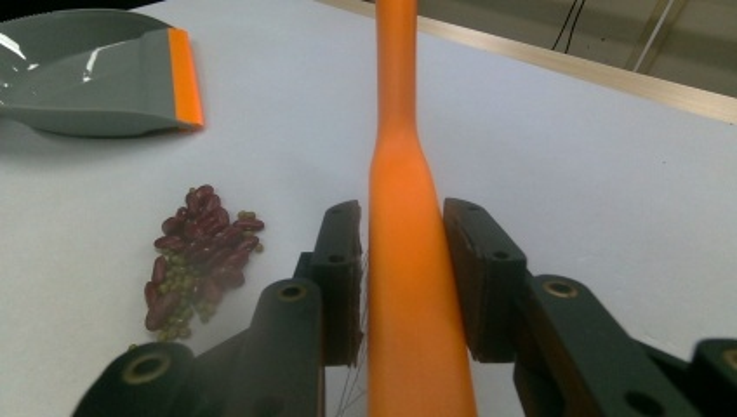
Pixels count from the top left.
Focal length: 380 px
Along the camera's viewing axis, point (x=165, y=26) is 36.0cm out.
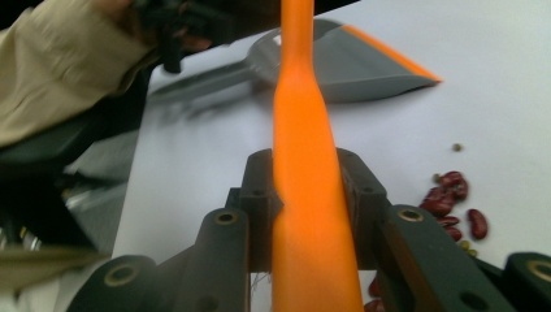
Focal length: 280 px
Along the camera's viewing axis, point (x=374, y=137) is 21.4cm out.
